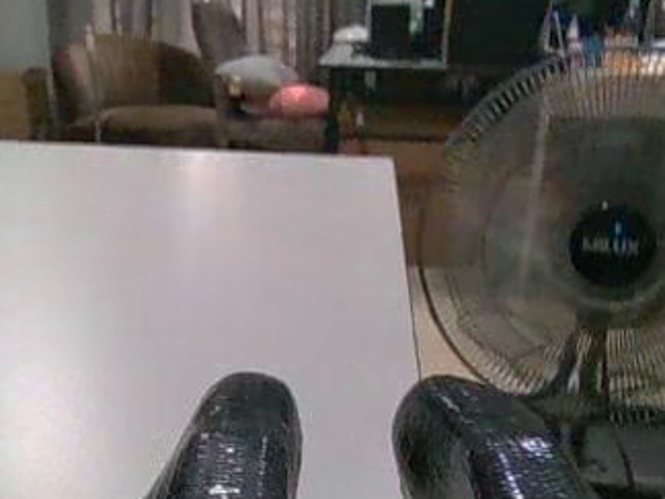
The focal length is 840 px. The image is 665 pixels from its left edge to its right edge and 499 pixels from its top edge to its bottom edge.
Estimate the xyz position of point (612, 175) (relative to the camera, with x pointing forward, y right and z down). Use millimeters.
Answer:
(978, 314, -81)

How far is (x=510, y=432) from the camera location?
0.08 meters

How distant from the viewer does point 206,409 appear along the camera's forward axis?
8.7cm

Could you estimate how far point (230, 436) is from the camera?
3.08 inches

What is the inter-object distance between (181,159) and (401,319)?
1.724ft

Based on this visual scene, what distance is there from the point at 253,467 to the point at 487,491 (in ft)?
0.07

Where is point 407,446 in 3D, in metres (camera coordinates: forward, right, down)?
(0.094, 0.008, 0.022)

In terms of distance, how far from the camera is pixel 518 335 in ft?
3.45

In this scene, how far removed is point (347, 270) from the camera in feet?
2.14

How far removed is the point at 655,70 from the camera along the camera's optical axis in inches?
38.60

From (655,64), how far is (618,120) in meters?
0.07

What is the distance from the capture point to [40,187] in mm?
886

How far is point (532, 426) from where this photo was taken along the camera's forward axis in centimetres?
8.2

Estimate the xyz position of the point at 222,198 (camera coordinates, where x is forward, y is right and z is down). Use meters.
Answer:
(0.861, -0.113, -0.051)

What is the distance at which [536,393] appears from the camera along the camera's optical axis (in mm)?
1089
